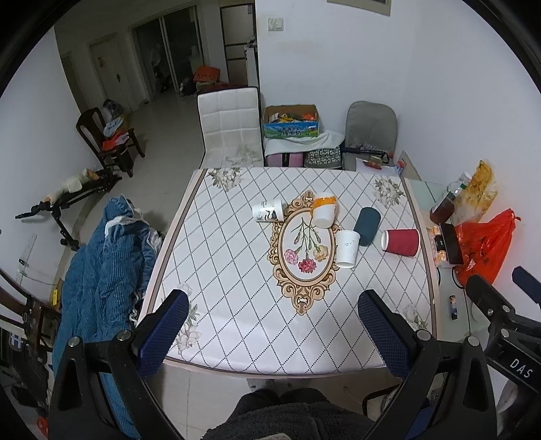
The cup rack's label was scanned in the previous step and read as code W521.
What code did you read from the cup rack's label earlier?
The code on the cup rack's label was W521.

For pixel (278, 258) and the blue blanket near (101, 278), whose distance to the camera is larger? Answer in a sentence.
Comparing pixel (278, 258) with the blue blanket near (101, 278), the object at greater depth is the blue blanket near (101, 278).

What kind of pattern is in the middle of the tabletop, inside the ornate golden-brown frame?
Floral

If I'm looking through this camera, how far away is the white chair near (232, 125)? Report lengths in mm. Answer in a sentence.
Seen from the camera, the white chair near (232, 125) lies at a depth of 1263 millimetres.

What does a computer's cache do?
A cache keeps frequently used data close at hand so that it can be reached faster.

From the camera, how far is the table near (237, 305)? Report lengths in mm. Answer in a sentence.
In this image, the depth of the table near (237, 305) is roughly 511 millimetres.

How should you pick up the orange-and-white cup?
I should grip it gently around its sides so that it doesn't get crushed or tip over.

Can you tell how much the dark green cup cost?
No, I can't tell its price.

